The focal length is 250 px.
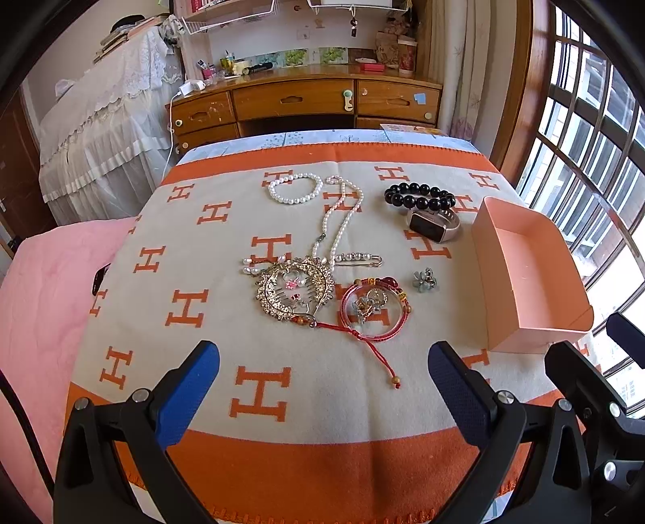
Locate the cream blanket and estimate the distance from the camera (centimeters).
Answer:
(226, 322), 21.4 centimeters

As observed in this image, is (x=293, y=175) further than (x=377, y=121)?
No

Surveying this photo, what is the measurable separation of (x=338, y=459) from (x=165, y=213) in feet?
1.278

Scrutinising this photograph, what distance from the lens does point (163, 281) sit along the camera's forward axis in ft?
0.809

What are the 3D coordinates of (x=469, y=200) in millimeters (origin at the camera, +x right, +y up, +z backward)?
(218, 107, -305)

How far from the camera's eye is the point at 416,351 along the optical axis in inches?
7.40

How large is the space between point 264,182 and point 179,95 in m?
0.992

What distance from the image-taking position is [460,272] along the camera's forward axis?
0.233 meters

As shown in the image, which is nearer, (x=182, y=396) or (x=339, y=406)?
(x=182, y=396)

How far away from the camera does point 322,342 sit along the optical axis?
0.654 feet

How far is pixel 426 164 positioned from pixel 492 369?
13.18 inches

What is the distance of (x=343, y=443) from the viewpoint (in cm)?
14.9

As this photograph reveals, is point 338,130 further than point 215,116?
No

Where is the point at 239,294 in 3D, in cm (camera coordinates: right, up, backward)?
(-7.9, -2.1, -23.1)

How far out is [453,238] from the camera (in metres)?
0.262

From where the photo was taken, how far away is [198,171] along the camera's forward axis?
15.59 inches

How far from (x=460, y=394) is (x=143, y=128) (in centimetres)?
134.4

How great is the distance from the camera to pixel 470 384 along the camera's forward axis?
0.072m
